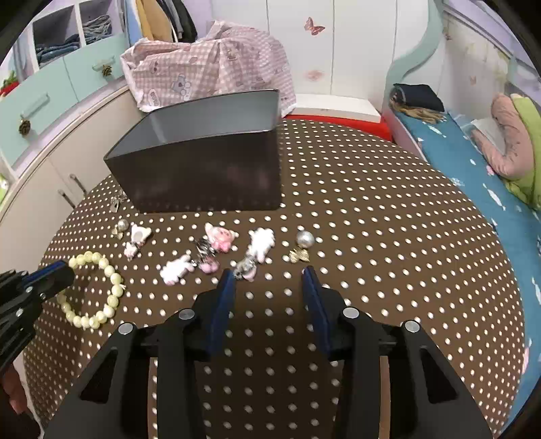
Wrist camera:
The 3D distance between the silvery charm at (244, 268) and the spot at (178, 131) comes to 0.175 m.
The 3D distance between the pearl at (302, 248) and the spot at (300, 164) comes to 0.096 m.
The 3D distance between the spot at (340, 131) and the spot at (428, 318) comes to 0.228 m.
The 3D distance between the spot at (326, 53) and the spot at (128, 144) comes to 1.380 m.
The distance from the camera to the silvery charm at (244, 268) is 0.132 m.
From the camera's viewpoint, the closer of the pearl at (302, 248) and the spot at (326, 53) is the pearl at (302, 248).
